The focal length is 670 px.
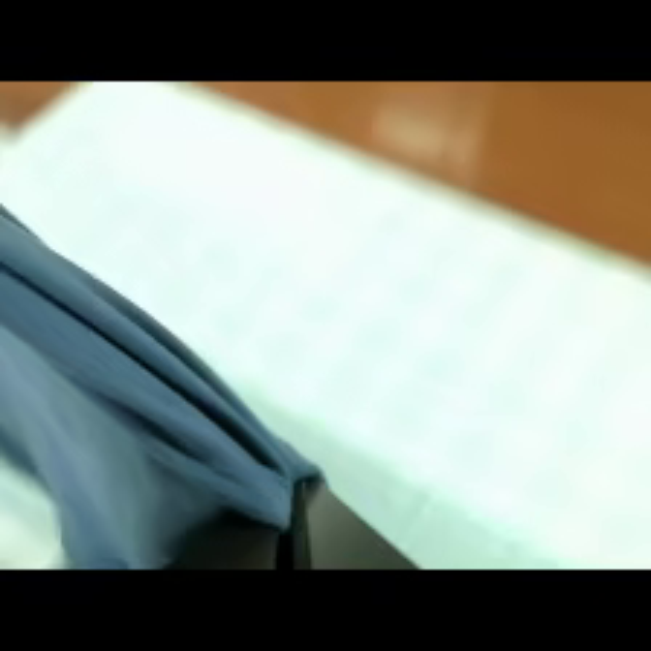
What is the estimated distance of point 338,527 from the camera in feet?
0.498

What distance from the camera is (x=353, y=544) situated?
142 mm
